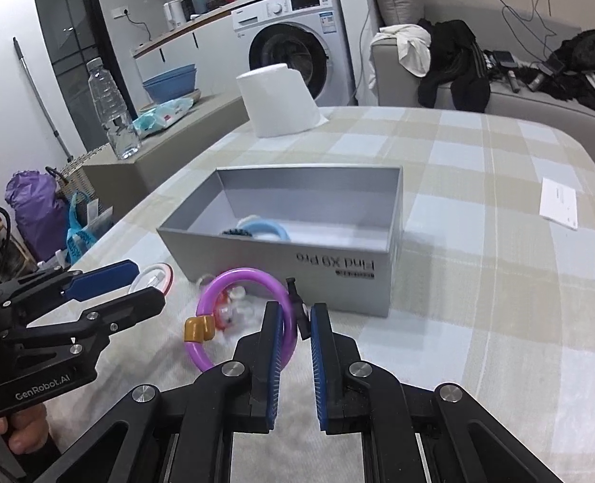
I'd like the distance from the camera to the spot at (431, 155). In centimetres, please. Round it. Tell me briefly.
The camera sees the spot at (431, 155) at a depth of 34cm.

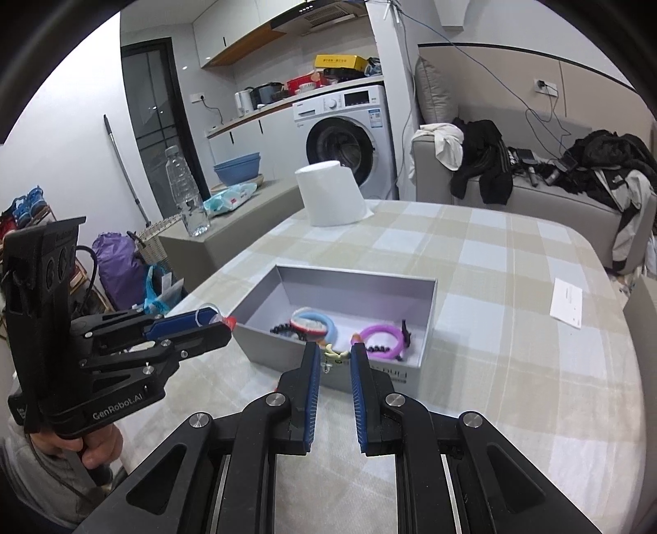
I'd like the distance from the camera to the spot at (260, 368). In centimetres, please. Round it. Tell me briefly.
The camera sees the spot at (260, 368) at a depth of 25cm.

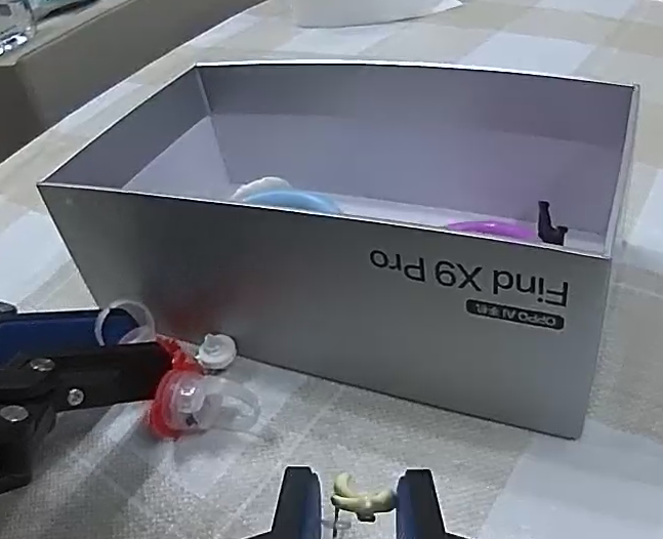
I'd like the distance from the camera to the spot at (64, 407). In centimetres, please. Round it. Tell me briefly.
The camera sees the spot at (64, 407) at a depth of 16cm.

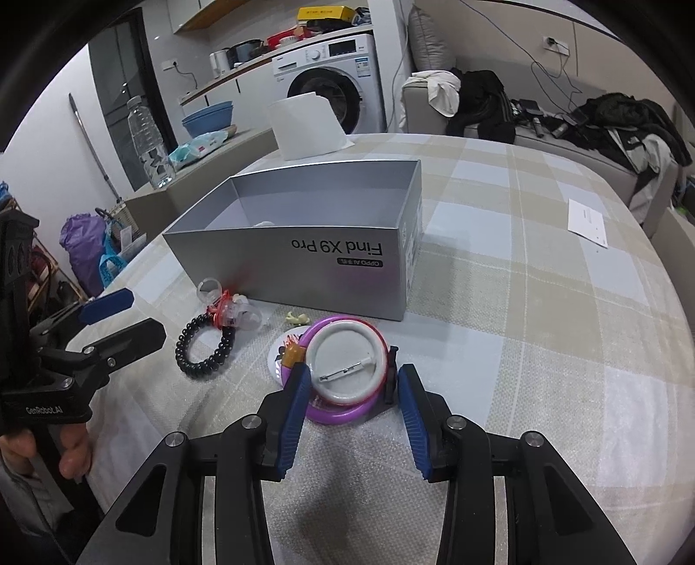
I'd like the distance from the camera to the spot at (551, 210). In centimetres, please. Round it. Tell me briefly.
The camera sees the spot at (551, 210) at a depth of 22cm.

